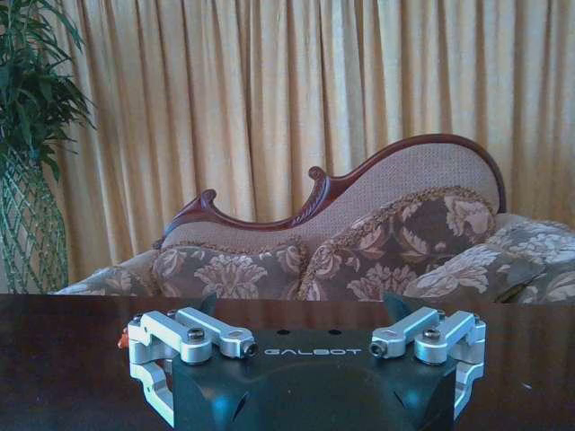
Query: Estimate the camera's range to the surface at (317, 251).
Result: 1.44 m
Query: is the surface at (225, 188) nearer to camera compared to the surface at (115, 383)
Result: nope
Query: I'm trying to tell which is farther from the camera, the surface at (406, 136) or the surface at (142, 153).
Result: the surface at (142, 153)
